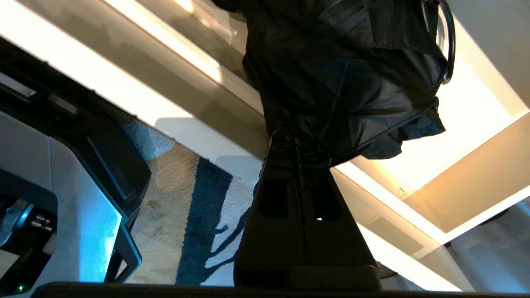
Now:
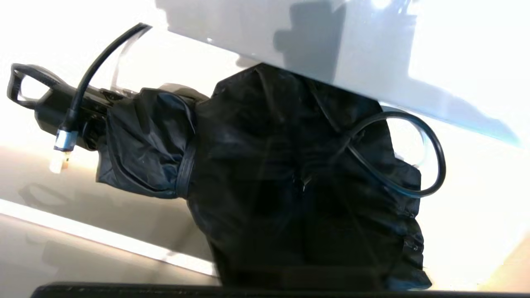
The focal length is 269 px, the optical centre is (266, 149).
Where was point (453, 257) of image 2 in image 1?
[411, 163]
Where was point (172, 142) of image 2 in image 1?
out of view
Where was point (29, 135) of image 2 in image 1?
out of view
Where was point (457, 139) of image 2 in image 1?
[465, 56]
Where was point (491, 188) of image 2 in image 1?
[464, 110]
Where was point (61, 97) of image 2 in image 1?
out of view
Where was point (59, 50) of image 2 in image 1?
out of view
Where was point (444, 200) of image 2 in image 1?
hidden
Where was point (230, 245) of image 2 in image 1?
[293, 55]
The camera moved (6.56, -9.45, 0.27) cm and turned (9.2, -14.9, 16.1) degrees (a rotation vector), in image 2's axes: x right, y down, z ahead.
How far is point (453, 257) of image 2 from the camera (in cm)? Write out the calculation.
Match in image 1: (411, 163)
Lens distortion: small
Without the rotation = (411, 163) rotated by (-9.2, 14.9, -16.1) degrees = (525, 153)
Parallax in y = 153 - 257 = -104 px
Pixels from centre = 153 - 149 = 4 px
Depth = (focal length * move down - pixels from centre * move ahead) / parallax = (269 * (-9.45) - 4 * 0.27) / (-104) = (-2542.05 - 1.08) / (-104) = -2543.13 / (-104) = 24.5 cm
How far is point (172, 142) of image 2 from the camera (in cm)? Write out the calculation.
Match in image 1: out of view, so can't triangulate
Depth by eye ≈ 16.4 cm
